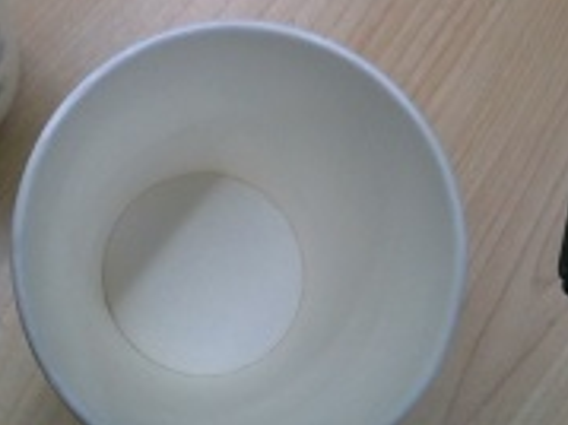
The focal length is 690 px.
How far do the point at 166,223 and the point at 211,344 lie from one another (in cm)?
3.4

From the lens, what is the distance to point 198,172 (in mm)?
188

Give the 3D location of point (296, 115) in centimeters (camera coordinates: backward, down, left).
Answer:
(-14.3, -2.0, -0.2)

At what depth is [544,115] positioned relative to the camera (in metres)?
0.21

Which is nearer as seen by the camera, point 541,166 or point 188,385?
point 188,385

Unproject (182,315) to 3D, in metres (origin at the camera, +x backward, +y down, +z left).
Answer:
(-0.183, 0.027, 0.027)

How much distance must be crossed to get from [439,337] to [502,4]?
0.14 metres

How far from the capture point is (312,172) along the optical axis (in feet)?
0.53

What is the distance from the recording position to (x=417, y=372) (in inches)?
4.49

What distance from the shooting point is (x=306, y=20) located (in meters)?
0.20

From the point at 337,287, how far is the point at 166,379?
48 mm

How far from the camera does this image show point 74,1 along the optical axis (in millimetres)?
191

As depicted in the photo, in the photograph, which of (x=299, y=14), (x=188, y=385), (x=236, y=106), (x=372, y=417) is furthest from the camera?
(x=299, y=14)

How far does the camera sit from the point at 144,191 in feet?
0.61

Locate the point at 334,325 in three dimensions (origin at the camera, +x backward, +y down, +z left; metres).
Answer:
(-0.158, 0.025, -0.011)

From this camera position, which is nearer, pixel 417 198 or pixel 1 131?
pixel 417 198

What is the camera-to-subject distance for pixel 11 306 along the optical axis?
0.17m

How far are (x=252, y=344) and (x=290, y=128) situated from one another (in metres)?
0.06

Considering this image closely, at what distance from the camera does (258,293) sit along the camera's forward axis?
18.7 cm

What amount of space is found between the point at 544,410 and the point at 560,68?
0.323ft

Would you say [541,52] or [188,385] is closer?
[188,385]

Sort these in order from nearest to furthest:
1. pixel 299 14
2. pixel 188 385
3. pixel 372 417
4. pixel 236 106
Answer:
1. pixel 372 417
2. pixel 236 106
3. pixel 188 385
4. pixel 299 14

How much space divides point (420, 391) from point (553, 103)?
0.433 ft
